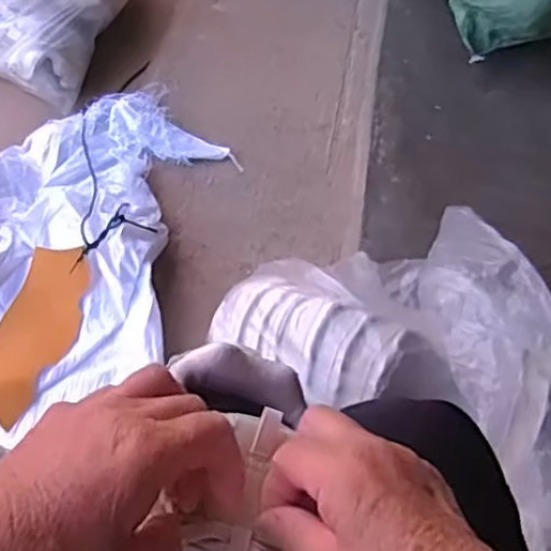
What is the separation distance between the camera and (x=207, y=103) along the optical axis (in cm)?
115.4

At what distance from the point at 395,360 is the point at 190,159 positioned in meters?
0.528

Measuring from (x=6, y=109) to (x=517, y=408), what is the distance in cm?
94.0

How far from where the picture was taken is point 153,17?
1470 mm

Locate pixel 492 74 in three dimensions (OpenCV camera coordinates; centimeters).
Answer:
(37.9, -35.3, 117.7)

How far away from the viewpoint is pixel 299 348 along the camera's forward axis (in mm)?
734

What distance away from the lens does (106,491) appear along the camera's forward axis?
28.2cm

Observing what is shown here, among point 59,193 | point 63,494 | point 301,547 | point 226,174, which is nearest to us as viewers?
point 63,494

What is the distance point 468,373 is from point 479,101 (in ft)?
2.007

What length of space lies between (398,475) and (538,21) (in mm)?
1069

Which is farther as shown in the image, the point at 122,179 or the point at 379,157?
the point at 379,157

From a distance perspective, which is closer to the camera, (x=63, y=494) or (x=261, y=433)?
(x=63, y=494)

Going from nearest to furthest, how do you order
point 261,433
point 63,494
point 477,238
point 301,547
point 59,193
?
1. point 63,494
2. point 301,547
3. point 261,433
4. point 477,238
5. point 59,193

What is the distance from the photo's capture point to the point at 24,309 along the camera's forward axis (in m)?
0.925

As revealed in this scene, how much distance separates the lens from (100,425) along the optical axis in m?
0.303

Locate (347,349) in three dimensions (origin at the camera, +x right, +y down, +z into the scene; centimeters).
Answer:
(7.3, 7.4, 71.5)

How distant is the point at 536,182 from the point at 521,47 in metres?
0.303

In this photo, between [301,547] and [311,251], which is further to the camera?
[311,251]

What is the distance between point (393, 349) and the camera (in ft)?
2.298

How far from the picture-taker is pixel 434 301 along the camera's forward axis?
777mm

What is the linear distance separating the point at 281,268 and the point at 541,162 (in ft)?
1.701

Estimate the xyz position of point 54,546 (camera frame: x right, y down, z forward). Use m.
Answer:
(-0.086, 0.104, 0.270)

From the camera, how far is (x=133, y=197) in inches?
38.47
